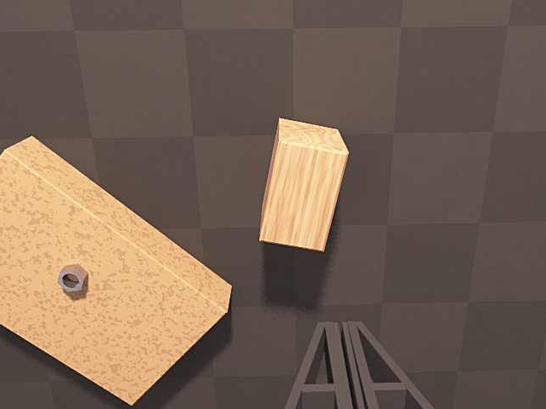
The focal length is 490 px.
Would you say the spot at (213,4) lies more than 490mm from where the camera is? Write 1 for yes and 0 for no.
0

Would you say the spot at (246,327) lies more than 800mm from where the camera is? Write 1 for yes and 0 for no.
0

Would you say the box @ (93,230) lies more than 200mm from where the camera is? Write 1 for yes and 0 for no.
1

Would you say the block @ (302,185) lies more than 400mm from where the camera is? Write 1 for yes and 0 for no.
0

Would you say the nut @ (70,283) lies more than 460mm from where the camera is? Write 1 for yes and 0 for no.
0

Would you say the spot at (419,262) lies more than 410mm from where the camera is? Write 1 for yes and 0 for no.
0

